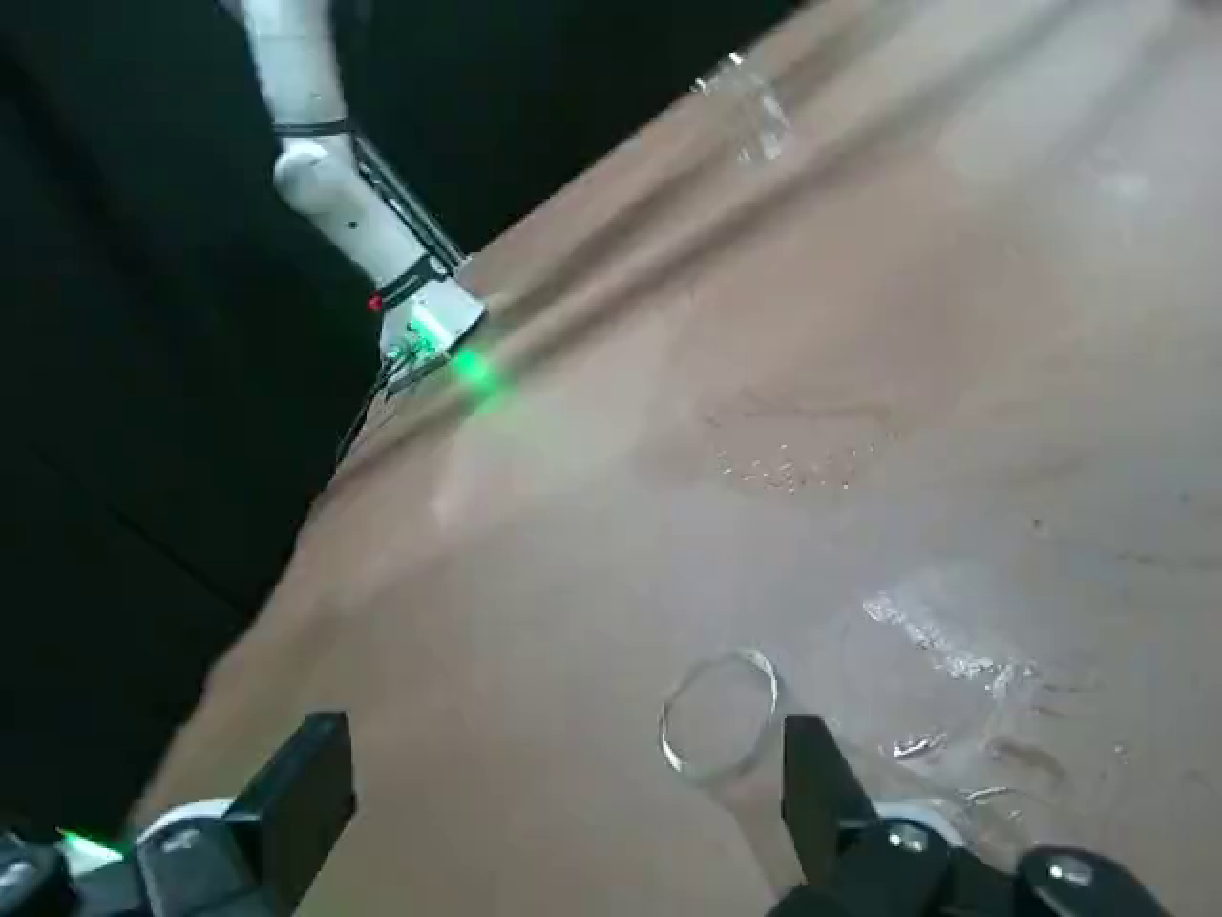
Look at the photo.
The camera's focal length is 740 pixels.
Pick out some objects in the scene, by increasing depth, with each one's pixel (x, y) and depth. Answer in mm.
1. clear glass: [720, 728]; 369 mm
2. clear plastic cup: [720, 728]; 369 mm

